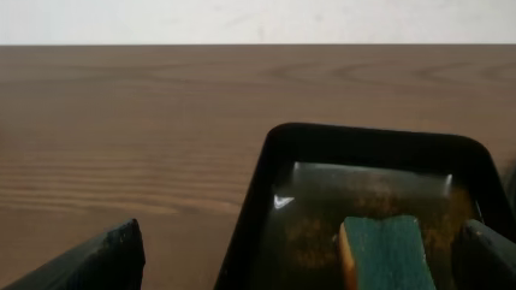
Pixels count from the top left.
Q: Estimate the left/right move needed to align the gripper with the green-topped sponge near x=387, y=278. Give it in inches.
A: 2.1in to the right.
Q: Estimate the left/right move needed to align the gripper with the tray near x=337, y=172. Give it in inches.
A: 1.3in to the right.
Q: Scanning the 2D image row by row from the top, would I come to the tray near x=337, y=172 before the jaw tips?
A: Yes.
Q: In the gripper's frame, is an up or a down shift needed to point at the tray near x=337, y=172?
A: Move down.
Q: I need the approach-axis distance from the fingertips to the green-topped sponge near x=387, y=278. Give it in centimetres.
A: Something like 9.1cm.
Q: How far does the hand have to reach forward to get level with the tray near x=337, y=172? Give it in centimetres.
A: It's 22.0cm.
